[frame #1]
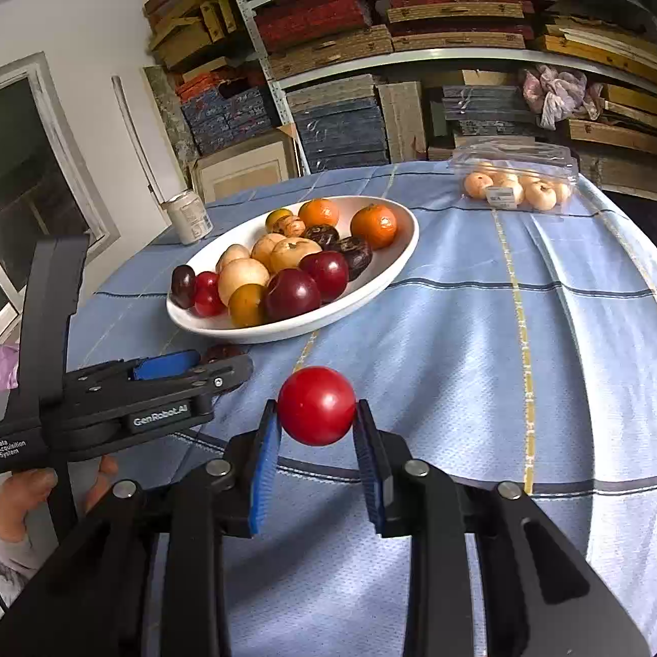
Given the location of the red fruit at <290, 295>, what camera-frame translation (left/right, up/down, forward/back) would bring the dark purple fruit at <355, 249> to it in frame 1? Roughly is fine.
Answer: 5 cm left, 5 cm down, 6 cm back
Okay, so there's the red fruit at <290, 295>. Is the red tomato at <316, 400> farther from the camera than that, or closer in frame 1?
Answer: closer
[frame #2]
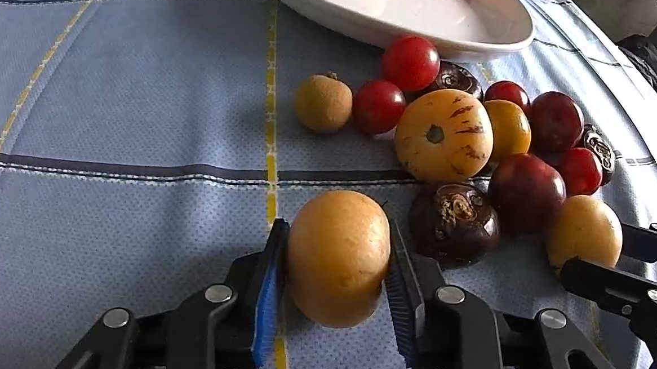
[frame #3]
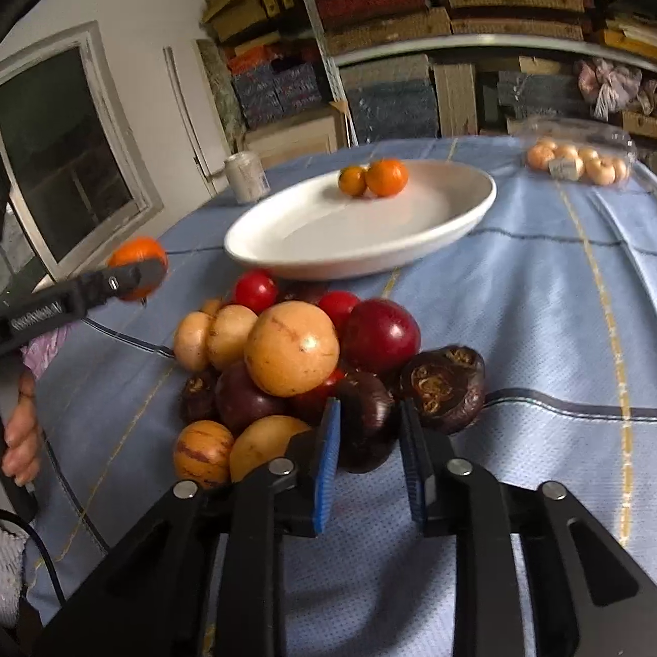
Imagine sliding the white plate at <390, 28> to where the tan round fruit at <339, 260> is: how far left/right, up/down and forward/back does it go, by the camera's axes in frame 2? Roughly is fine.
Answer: 3 cm left, 9 cm down, 9 cm back
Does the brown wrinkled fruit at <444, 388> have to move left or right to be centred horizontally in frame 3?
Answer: left
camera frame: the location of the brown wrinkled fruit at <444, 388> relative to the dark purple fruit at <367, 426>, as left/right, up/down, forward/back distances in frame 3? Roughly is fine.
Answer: 3 cm right, 1 cm up, 2 cm forward
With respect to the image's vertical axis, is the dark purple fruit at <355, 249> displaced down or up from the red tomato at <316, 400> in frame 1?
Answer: up
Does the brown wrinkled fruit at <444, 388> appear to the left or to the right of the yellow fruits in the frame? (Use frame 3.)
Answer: right
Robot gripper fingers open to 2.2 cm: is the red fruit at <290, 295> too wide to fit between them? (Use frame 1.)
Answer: yes
